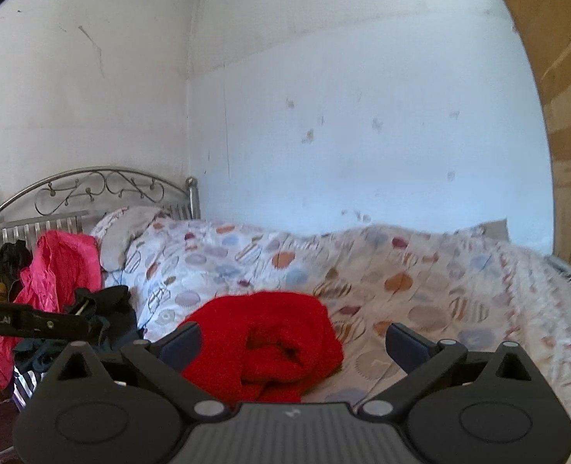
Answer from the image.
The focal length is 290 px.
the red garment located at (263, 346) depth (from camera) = 0.30 m
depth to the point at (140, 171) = 1.60 m
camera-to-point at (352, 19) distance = 1.38 m
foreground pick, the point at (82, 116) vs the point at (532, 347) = the point at (532, 347)
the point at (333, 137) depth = 1.54 m
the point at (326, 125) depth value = 1.55 m
